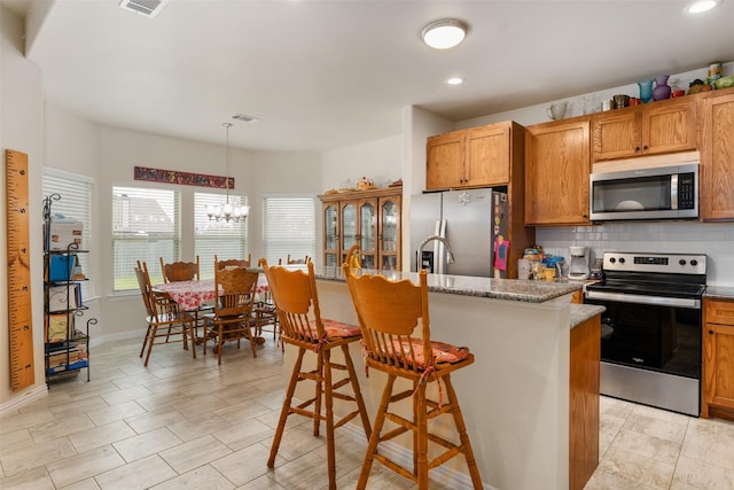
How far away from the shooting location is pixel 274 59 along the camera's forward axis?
3041 mm

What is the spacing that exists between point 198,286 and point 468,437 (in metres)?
3.63

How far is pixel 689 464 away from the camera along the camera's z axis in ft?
7.28

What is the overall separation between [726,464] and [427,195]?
9.25 ft

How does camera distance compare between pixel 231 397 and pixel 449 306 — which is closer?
pixel 449 306

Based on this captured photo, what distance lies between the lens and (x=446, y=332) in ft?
6.54

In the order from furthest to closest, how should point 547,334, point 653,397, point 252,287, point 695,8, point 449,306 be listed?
point 252,287 → point 653,397 → point 695,8 → point 449,306 → point 547,334

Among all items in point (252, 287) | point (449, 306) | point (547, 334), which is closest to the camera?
point (547, 334)

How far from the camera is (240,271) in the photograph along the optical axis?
164 inches

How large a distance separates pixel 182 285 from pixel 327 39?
127 inches

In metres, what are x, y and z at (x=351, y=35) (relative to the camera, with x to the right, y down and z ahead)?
(-0.10, -1.41, 2.67)

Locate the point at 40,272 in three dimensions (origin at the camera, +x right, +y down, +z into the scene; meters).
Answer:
(-2.64, 0.22, 3.21)

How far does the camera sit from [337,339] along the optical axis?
2.00 metres

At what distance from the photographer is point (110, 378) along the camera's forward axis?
3.61 m

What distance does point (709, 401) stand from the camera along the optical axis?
2750 millimetres

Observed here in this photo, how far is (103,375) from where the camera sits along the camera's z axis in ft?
12.0

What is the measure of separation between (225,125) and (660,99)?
4460 mm

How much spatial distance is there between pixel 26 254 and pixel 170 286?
5.05 ft

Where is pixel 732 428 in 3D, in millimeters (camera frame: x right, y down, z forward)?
(2425, 1218, 2635)

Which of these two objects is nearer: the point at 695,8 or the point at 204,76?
the point at 695,8

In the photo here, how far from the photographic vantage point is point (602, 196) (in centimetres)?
339

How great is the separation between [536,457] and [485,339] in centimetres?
53

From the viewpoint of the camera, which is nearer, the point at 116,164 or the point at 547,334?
the point at 547,334
